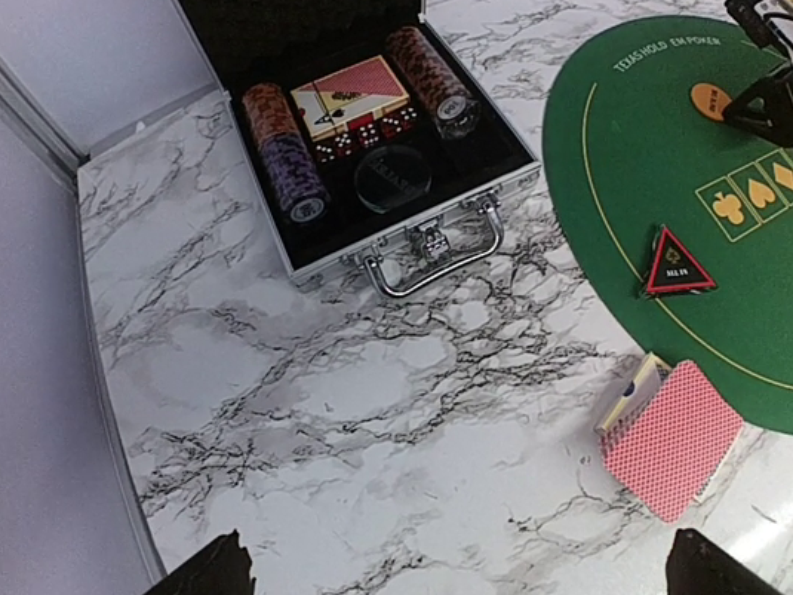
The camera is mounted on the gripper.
**Question:** Determine if the end effector, advanced 0.5 m along its pointing direction, would still be short of the dark triangular marker at column 678, row 272. (yes/no)
**Answer:** No

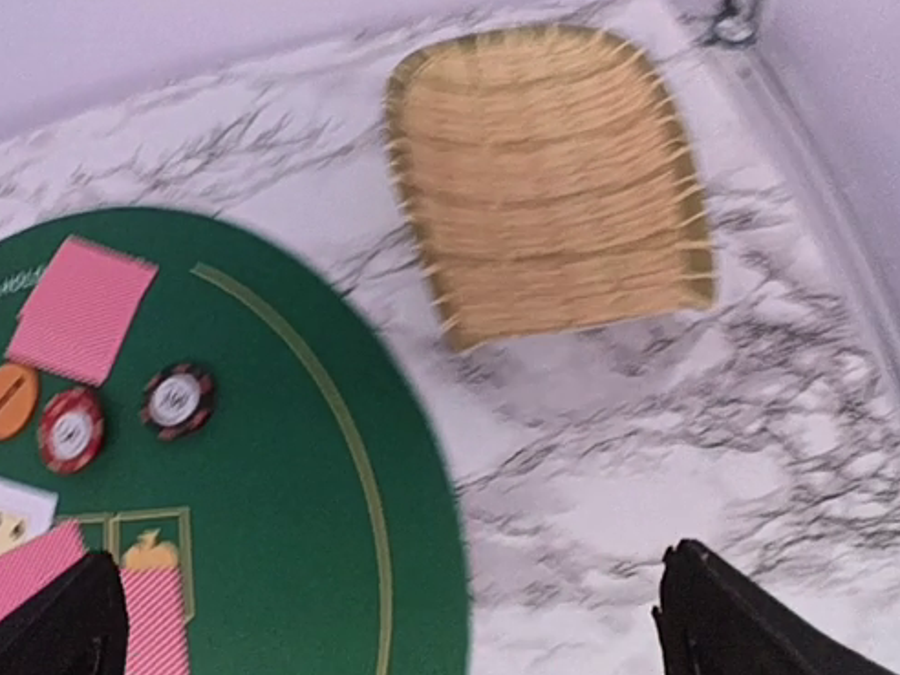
**Question:** Determine if the end effector, advanced 0.07 m along its pointing direction, would still be short of the card at column 11, row 513. (yes/no)
**Answer:** Yes

